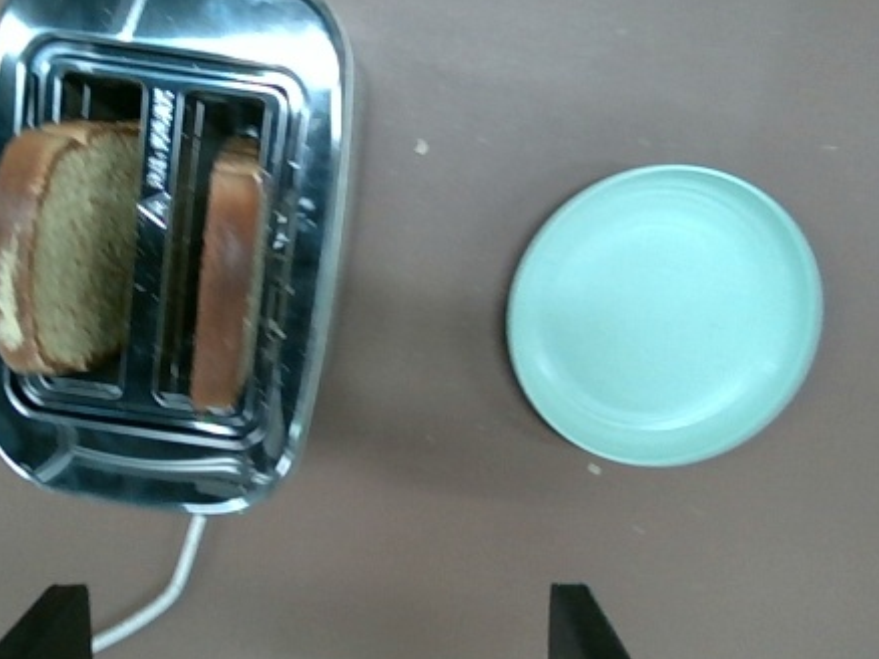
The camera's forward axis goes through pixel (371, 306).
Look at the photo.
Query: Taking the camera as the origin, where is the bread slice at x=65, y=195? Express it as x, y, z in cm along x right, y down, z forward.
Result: (-12.1, -4.3, 30.5)
